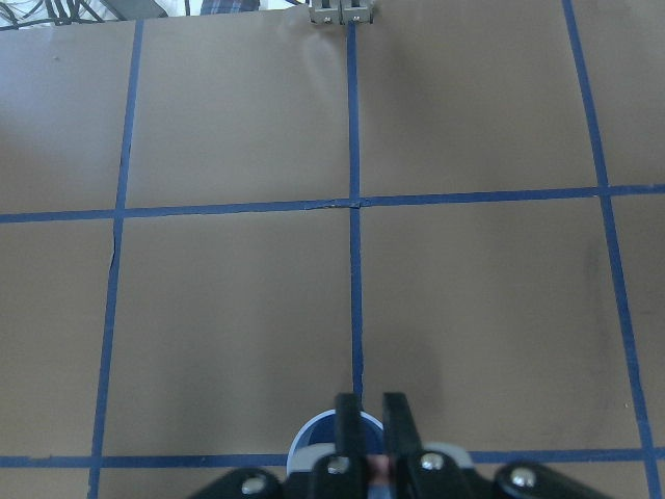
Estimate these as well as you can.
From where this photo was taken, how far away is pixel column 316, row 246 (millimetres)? 472
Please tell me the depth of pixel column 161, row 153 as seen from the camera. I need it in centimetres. 51.1
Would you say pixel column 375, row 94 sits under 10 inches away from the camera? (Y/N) N.
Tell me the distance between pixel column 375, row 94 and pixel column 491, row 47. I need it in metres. 0.136
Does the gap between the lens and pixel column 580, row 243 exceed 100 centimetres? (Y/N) N.
